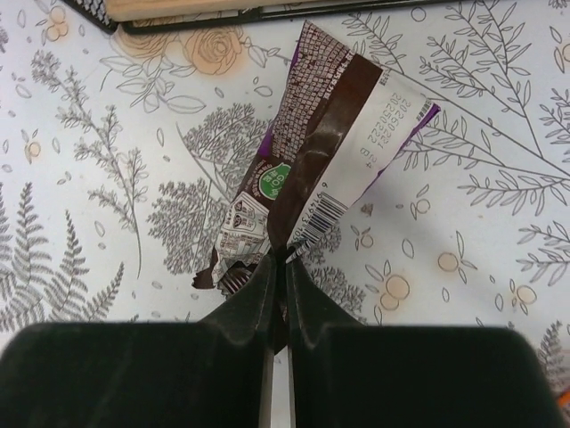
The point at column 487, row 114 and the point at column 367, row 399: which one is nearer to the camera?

The point at column 367, row 399

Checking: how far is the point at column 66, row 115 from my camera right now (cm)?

18.5 cm

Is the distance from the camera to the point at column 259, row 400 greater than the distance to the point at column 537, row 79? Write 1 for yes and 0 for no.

0

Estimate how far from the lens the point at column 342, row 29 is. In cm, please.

15.5 cm

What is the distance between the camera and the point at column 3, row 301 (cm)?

20.0 cm

